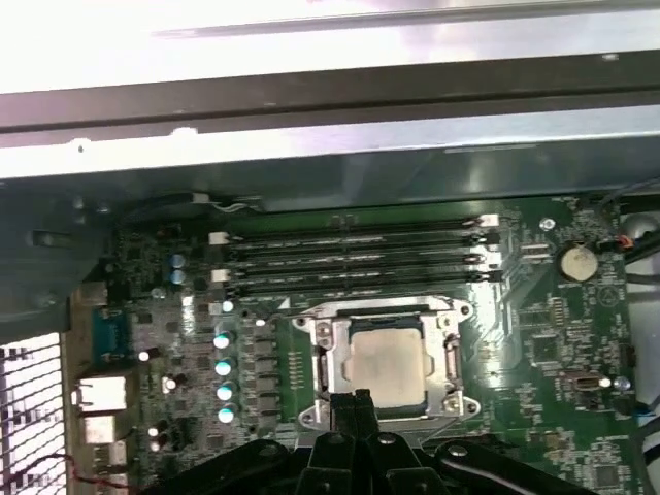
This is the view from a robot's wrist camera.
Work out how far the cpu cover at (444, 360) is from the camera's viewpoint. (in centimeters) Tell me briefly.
22.8 centimeters from the camera.
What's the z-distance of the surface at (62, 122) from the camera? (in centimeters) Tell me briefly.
It's roughly 8.8 centimeters from the lens.
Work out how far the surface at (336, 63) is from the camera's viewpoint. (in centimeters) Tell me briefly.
Roughly 26.4 centimeters from the viewpoint.
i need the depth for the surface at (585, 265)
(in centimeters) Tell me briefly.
Somewhere near 23.0 centimeters.
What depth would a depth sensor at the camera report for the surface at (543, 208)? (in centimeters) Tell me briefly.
Somewhere near 23.7 centimeters.
